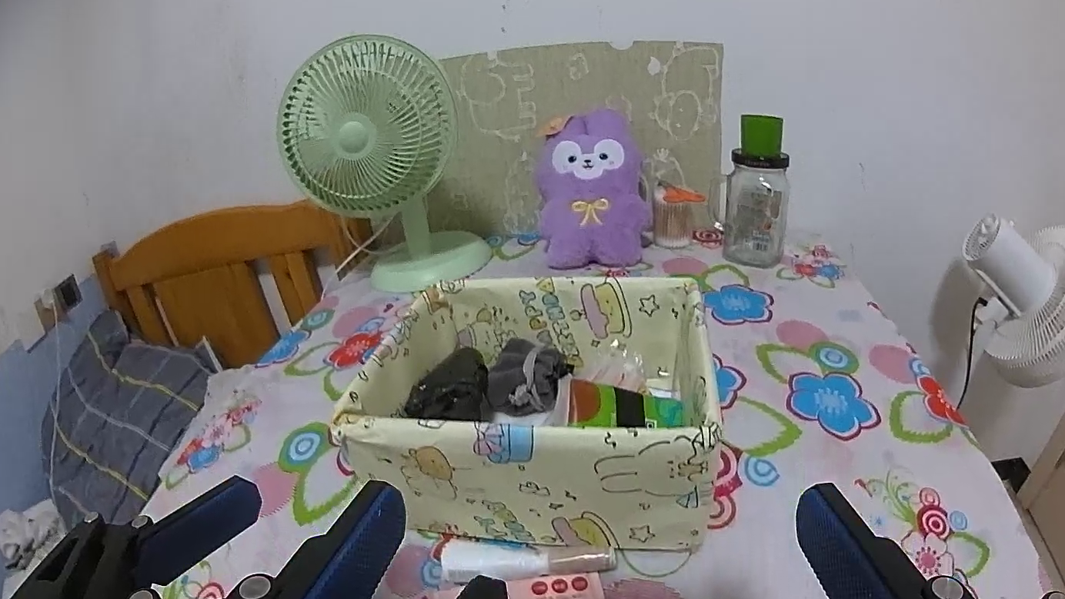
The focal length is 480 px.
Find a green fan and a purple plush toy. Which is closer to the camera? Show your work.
Green fan: at (365, 113), depth ≈ 40.5 cm
Purple plush toy: at (588, 172), depth ≈ 55.4 cm
Depths: 40.5 < 55.4
Answer: green fan
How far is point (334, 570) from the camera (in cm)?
7.2
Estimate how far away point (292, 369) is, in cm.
43.1
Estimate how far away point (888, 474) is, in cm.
28.1
